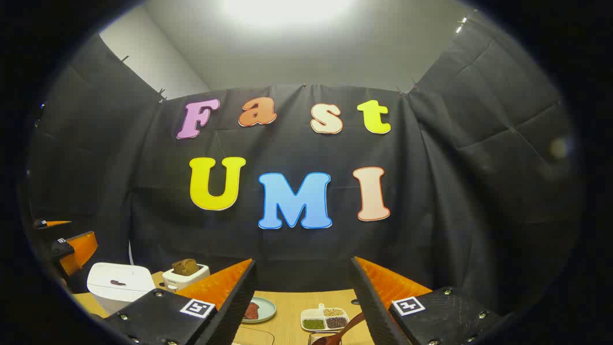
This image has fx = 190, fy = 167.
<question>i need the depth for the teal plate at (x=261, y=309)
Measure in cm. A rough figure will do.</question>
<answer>~49 cm</answer>
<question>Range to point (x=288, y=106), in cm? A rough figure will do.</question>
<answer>~110 cm</answer>
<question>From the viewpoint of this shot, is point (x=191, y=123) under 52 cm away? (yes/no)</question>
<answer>No</answer>
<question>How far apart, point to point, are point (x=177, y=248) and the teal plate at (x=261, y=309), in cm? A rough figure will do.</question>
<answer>~61 cm</answer>
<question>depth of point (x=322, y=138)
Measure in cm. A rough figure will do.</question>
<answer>~101 cm</answer>
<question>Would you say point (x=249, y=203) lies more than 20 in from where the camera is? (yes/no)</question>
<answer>Yes</answer>
